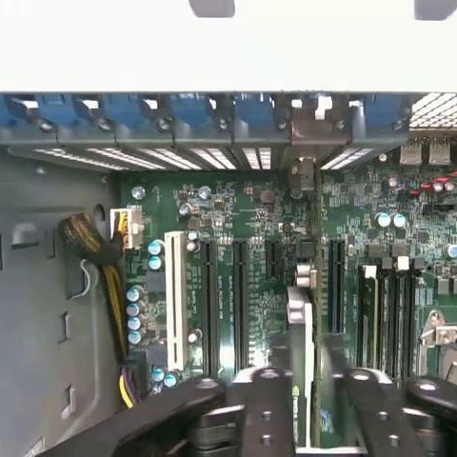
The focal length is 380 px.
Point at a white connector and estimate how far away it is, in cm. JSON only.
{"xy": [134, 242], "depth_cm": 22.3}
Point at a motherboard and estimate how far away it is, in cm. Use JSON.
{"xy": [430, 275], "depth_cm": 24.8}
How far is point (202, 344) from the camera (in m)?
0.244
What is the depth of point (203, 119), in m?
0.124
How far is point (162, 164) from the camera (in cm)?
19.8
